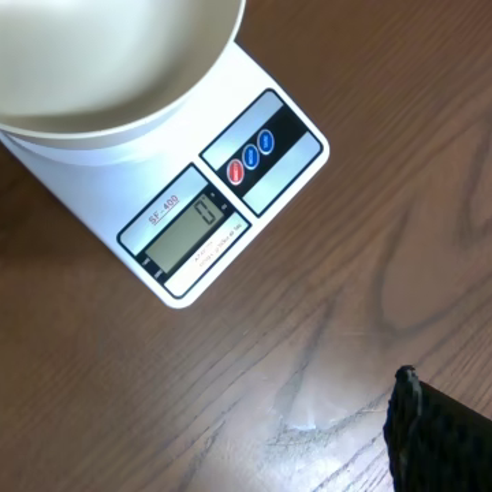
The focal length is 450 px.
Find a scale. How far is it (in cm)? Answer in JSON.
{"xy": [178, 193], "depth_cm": 27.5}
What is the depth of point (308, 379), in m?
0.288
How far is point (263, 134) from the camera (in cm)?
28.7
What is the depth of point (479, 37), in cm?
33.5
